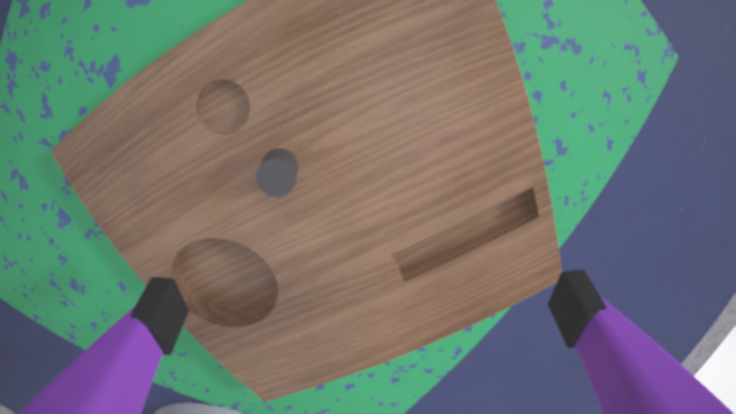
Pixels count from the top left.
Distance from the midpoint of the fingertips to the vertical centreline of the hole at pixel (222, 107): 6.2 centimetres
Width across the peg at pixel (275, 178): 1.2 centimetres
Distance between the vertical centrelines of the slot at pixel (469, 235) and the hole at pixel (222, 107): 9.8 centimetres
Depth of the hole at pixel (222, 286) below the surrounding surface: 1.1 centimetres
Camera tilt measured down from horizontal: 63°
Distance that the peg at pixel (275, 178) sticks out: 1.1 centimetres
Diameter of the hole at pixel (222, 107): 1.8 centimetres
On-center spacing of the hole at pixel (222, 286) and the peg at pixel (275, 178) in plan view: 5.5 centimetres
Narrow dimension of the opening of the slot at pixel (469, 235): 1.5 centimetres
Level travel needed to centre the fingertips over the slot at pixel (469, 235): 4.3 centimetres
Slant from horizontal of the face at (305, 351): 0°
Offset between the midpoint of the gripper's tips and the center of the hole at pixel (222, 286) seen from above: 5.6 centimetres
